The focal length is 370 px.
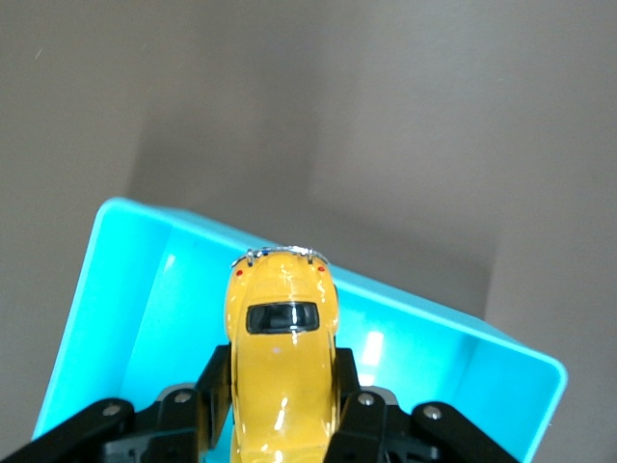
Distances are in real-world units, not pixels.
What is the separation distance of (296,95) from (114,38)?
0.555 ft

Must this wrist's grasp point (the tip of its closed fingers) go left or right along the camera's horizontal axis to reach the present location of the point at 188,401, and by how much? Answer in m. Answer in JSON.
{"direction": "left", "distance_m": 0.027}

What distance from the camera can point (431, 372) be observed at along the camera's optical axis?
33.9 cm

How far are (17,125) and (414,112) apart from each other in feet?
1.168

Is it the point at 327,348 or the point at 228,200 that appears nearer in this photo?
the point at 327,348

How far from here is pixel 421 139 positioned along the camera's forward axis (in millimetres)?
320

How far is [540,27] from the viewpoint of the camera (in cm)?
30.6

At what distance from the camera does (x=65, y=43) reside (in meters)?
0.328

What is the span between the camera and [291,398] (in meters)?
0.134

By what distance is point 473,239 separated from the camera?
326 millimetres

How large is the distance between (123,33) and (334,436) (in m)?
0.365

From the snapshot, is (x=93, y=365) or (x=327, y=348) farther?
(x=93, y=365)

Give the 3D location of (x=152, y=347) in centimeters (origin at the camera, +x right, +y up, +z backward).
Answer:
(-14.9, -10.9, -35.1)

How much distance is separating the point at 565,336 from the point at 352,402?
308 millimetres

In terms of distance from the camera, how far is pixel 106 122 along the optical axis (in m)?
0.333

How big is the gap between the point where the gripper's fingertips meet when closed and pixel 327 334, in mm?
35

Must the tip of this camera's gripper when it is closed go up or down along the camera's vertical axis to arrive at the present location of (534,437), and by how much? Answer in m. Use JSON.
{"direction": "down", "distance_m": 0.070}

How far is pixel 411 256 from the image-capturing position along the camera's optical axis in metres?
0.330

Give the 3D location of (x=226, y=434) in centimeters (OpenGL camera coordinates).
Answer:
(-7.3, -17.4, -32.1)

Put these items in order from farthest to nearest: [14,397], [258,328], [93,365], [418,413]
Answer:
[14,397] → [93,365] → [258,328] → [418,413]

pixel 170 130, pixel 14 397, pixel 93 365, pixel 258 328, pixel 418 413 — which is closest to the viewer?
pixel 418 413

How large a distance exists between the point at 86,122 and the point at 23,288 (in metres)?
0.170

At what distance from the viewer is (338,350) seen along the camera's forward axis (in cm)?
14.9

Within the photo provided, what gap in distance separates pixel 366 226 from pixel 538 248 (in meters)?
0.151

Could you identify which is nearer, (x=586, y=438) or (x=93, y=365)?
(x=93, y=365)

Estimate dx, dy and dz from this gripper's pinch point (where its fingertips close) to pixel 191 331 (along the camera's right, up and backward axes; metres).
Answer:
(-0.101, -0.032, -0.183)

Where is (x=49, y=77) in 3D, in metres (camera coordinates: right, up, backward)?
(-0.234, 0.139, -0.331)
